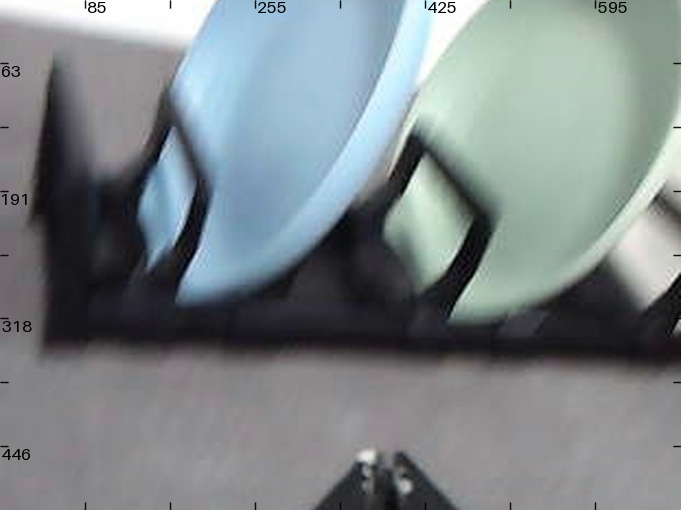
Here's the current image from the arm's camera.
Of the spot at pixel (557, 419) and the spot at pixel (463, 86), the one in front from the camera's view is the spot at pixel (557, 419).
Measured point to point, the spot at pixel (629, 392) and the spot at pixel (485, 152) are six inches apart.
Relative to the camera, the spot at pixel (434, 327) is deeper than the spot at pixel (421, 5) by four inches.
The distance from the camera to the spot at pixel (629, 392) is twenty inches.
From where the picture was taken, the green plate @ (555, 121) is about twenty inches away.
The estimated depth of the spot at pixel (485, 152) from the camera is twenty-one inches.
